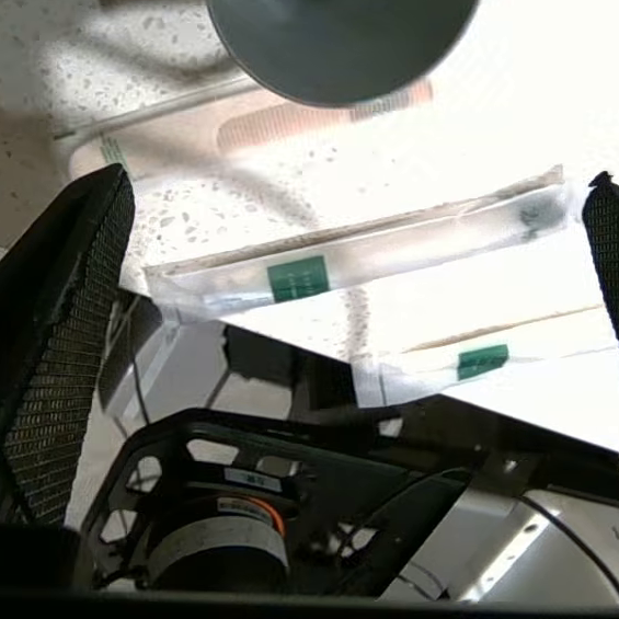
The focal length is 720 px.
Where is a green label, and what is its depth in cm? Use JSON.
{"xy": [300, 279], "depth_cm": 35.3}
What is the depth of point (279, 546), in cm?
44.1
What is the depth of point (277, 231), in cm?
35.5
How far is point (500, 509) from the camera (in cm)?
53.3
